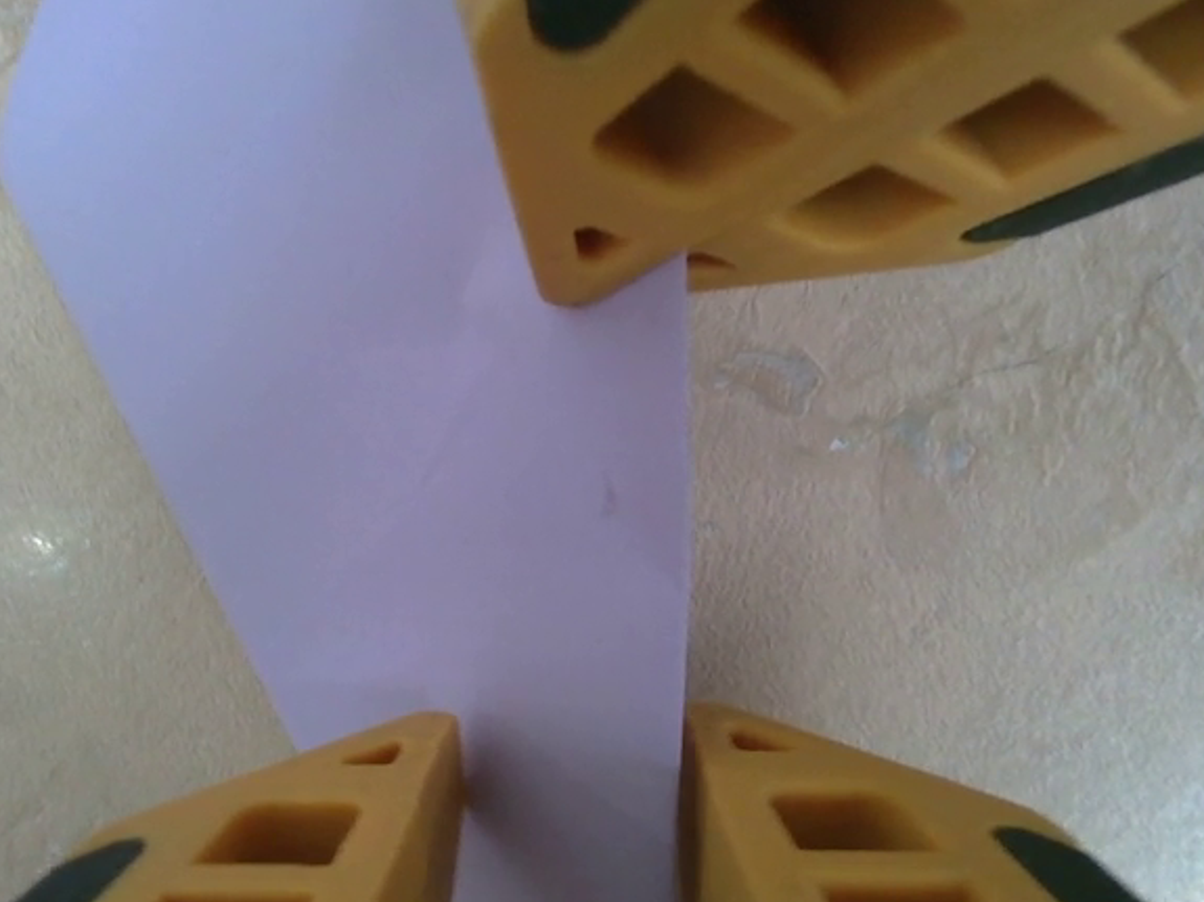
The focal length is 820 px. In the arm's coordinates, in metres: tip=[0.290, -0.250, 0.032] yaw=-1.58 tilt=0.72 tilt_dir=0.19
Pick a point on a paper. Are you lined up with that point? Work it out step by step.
Paper: at (419, 467)
Going straight down, the gripper lands at: (559, 740)
Offset right in the image: about -0.018 m
Offset up in the image: about 0.033 m
Image right, in the arm's axes = (cos(yaw), sin(yaw)) = (cos(-1.58), sin(-1.58)) = (-0.009, -1.000)
Image up, in the arm's axes = (-sin(yaw), cos(yaw)) = (1.000, -0.009)
Move = offset right * image right + offset up * image up = -0.018 * (-0.009, -1.000) + 0.033 * (1.000, -0.009) = (0.033, 0.018) m
Target = tip + move = (0.290, -0.250) + (0.033, 0.018) = (0.323, -0.232) m
Distance to move = sqrt(0.033^2 + 0.018^2) = 0.038 m
Lined up (within 0.02 m)? 0.038 >= 0.02, so no
